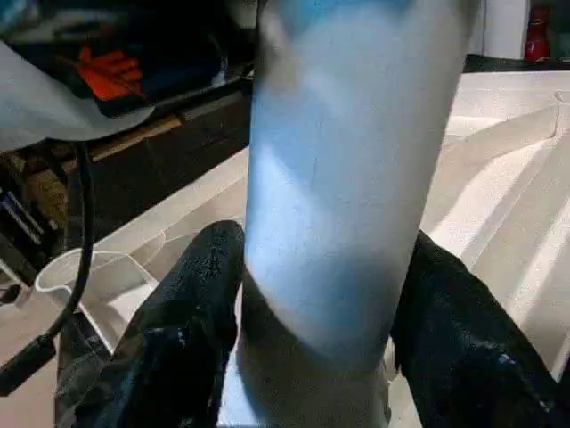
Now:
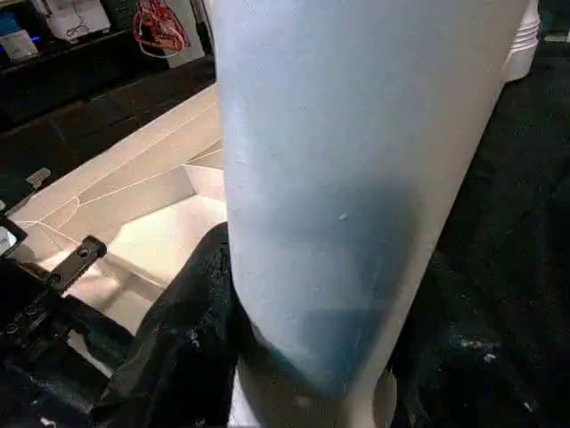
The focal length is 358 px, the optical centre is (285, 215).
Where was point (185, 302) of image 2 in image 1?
on the gripper
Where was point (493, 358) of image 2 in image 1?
on the gripper
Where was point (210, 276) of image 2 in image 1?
on the gripper
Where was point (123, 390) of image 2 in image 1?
on the gripper
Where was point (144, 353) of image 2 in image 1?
on the gripper
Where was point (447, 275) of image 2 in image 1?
on the gripper
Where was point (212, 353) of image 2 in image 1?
on the gripper
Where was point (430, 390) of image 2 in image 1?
on the gripper
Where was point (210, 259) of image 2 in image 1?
on the gripper
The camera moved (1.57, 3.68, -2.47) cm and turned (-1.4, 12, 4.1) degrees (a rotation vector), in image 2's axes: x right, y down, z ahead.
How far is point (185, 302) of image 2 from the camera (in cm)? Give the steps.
Same point in image 1: it moves with the camera, so can't triangulate
Estimated depth ≈ 6.5 cm
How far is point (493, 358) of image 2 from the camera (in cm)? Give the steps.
Same point in image 1: it moves with the camera, so can't triangulate
Estimated depth ≈ 5.5 cm
